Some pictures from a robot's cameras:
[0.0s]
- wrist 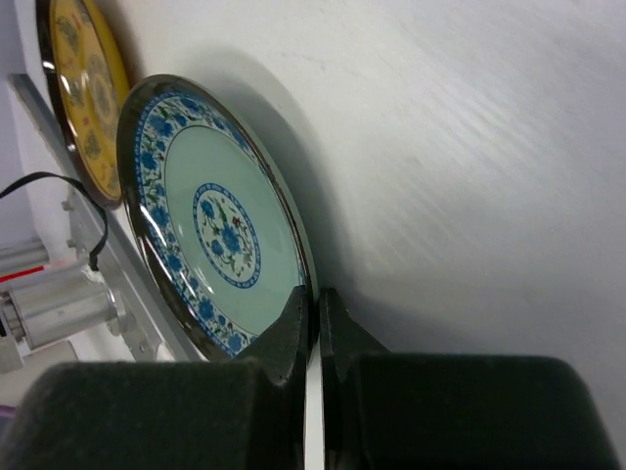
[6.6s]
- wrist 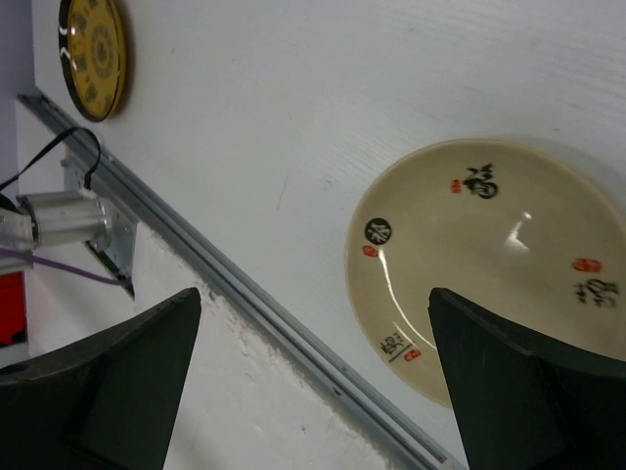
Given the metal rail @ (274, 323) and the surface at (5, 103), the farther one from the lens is the surface at (5, 103).
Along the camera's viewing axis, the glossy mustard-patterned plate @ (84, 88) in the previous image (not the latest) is 11 in out.
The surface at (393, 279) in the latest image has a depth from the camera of 9 in.
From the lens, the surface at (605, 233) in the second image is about 6 in away.
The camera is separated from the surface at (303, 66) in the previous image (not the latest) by 5 in.
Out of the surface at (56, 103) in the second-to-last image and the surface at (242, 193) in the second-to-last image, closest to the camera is the surface at (242, 193) in the second-to-last image.
